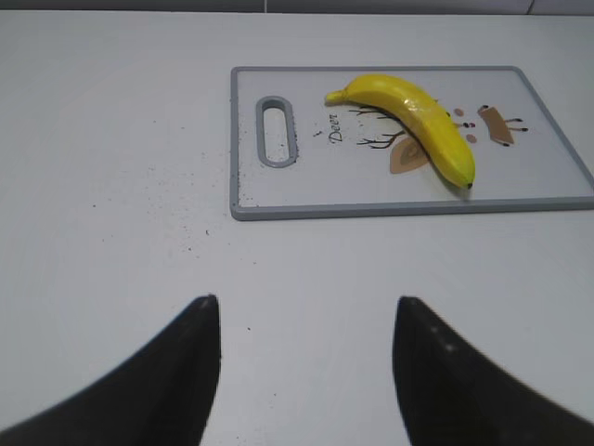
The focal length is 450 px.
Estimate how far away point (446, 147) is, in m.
0.43
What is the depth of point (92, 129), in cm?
48.1
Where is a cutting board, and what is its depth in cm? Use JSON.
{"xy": [409, 200], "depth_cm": 42.7}
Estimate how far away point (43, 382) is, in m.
0.32
